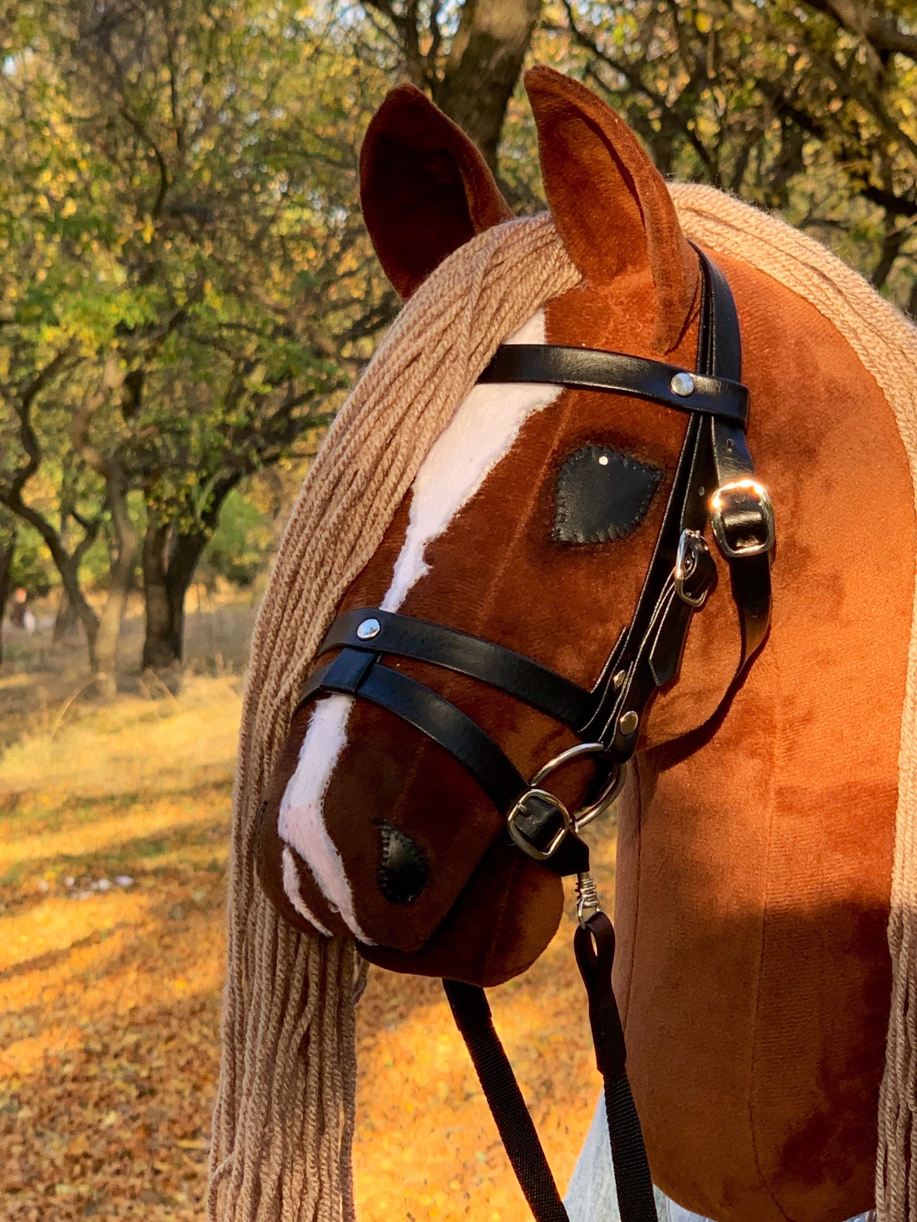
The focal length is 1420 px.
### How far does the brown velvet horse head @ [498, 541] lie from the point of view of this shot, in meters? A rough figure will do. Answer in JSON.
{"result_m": 0.52}

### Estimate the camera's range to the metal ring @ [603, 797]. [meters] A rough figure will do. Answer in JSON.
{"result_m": 0.55}

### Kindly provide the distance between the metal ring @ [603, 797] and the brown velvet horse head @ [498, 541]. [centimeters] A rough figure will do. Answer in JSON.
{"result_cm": 11}

